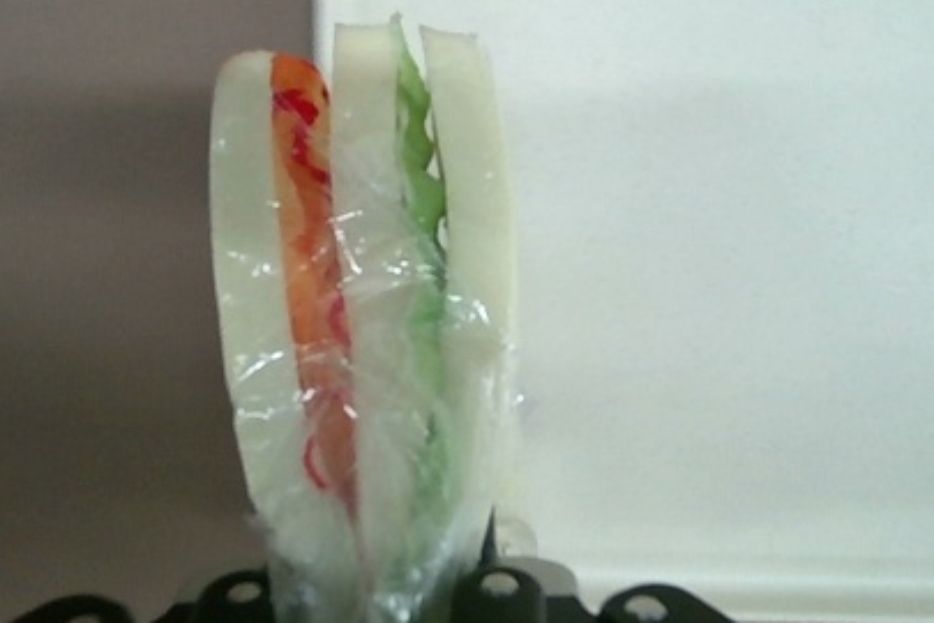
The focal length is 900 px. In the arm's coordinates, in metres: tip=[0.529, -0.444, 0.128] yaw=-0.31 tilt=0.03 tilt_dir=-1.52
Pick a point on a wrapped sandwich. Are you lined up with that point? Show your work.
Wrapped sandwich: pixel (365, 347)
Where the gripper would land: (449, 505)
Offset right in the picture ~ -0.011 m
Offset up in the picture ~ 0.040 m
Picture right, in the arm's axes = (cos(yaw), sin(yaw)) = (cos(-0.31), sin(-0.31)) = (0.952, -0.305)
Picture up, in the arm's axes = (-sin(yaw), cos(yaw)) = (0.305, 0.952)
Move = offset right * picture right + offset up * picture up = -0.011 * (0.952, -0.305) + 0.040 * (0.305, 0.952) = (0.002, 0.041) m
Target = tip + move = (0.529, -0.444) + (0.002, 0.041) = (0.531, -0.403) m
Length of the move = sqrt(0.002**2 + 0.041**2) = 0.041 m
Lined up (within 0.02 m)? 0.041 >= 0.02, so no
